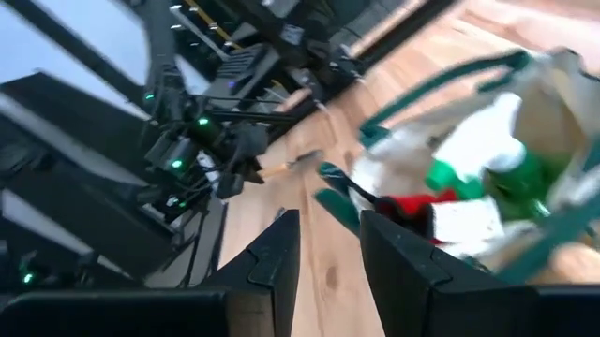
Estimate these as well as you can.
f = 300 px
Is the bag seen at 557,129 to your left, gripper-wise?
No

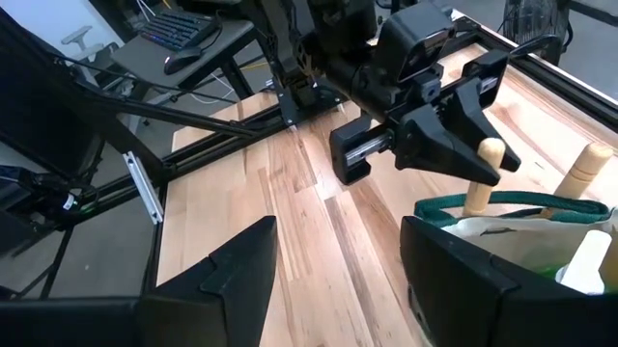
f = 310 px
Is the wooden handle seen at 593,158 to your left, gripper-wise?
No

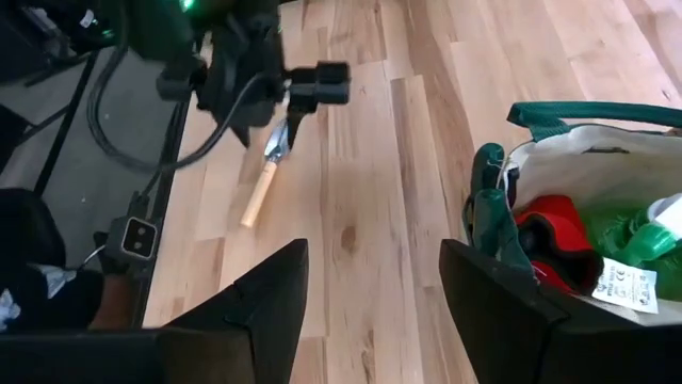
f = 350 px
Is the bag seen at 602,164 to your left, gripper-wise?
No

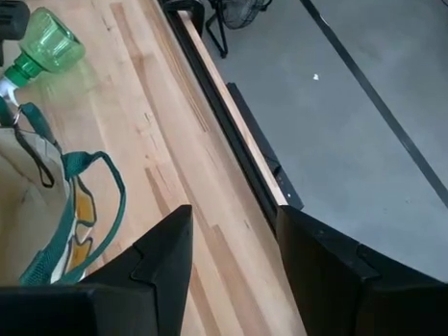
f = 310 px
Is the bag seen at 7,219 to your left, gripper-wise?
Yes

